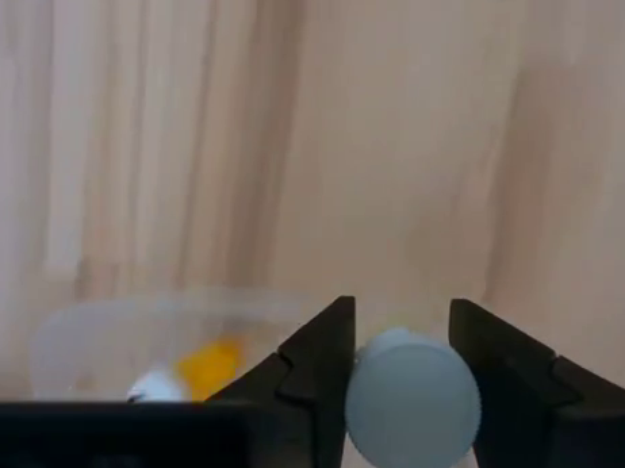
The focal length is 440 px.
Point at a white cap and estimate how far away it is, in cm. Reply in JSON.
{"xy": [411, 411], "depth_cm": 7.6}
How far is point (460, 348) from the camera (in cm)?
9.4
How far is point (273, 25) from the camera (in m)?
0.225
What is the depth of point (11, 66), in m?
0.239
